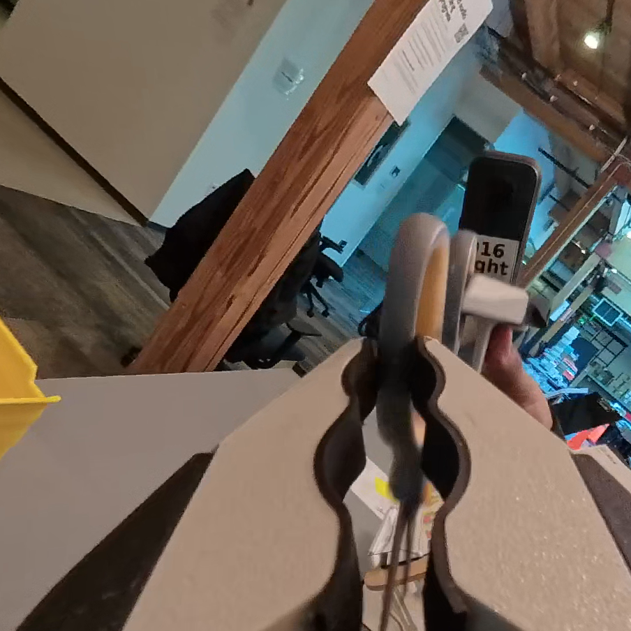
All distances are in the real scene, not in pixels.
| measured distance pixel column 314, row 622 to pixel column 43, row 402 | 387 millimetres |
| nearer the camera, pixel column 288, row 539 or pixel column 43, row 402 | pixel column 288, row 539 |
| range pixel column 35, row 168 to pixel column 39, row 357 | 2178 millimetres |
